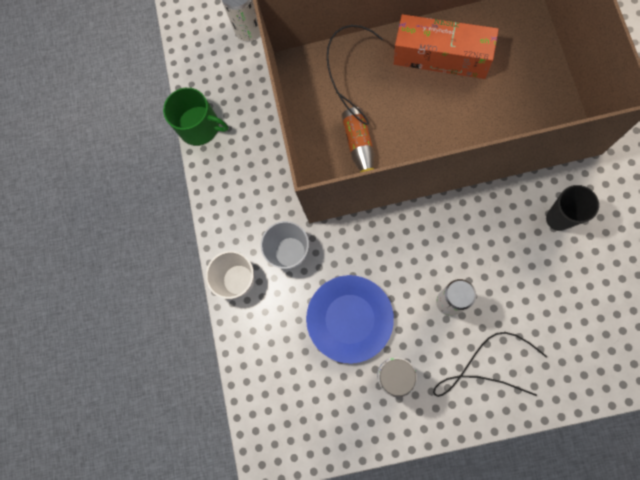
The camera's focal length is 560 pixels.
camera to the box near <445, 46> distance pls

about 110.0 centimetres

What's the depth to the plate near <349, 319>?

about 107.7 centimetres

What's the z-distance of the point at <383, 94> from the camera?

about 117.2 centimetres

Give the depth of the bottle near <358, 140> relative to the camera.

about 110.6 centimetres

